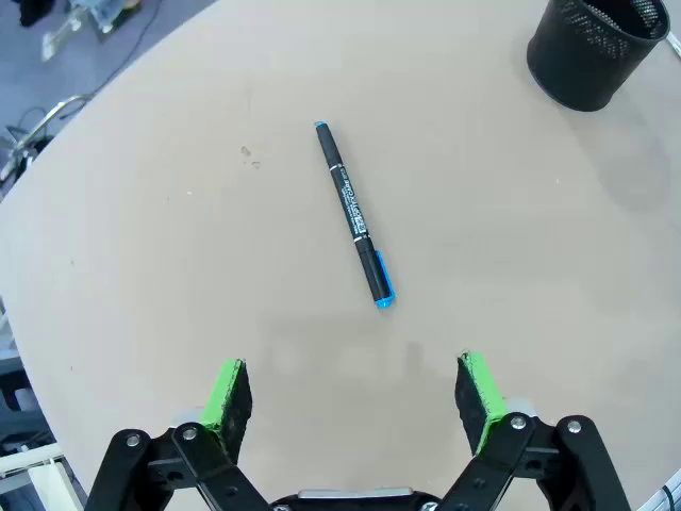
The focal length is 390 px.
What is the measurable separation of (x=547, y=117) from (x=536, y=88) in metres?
0.025

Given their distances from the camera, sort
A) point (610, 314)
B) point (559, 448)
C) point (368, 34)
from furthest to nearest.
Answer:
point (368, 34)
point (610, 314)
point (559, 448)

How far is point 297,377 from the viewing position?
0.249 metres

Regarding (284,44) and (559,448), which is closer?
(559,448)

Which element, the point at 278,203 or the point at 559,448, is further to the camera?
the point at 278,203

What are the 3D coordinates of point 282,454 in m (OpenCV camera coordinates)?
(-0.040, 0.135, 0.245)

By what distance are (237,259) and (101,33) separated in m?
2.019

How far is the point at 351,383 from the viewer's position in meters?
0.243

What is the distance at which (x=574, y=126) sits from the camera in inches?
9.37

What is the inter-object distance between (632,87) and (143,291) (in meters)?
0.434

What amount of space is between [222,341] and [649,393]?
1.050 ft

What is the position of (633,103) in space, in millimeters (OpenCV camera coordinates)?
(241, -128, 231)

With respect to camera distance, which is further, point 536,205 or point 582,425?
point 536,205

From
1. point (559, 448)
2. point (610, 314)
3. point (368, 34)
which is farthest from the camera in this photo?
point (368, 34)

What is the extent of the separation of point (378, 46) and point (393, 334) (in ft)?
0.704

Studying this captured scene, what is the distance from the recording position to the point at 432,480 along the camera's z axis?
228 mm

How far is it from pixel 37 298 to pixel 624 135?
0.535 m

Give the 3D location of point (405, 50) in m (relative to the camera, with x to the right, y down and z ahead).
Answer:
(0.050, -0.161, 0.263)

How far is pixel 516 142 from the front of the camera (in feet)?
0.800

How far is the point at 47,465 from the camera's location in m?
0.278

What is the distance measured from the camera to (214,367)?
0.847ft

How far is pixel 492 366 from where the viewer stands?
23.1cm

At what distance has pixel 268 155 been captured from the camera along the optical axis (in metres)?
0.269
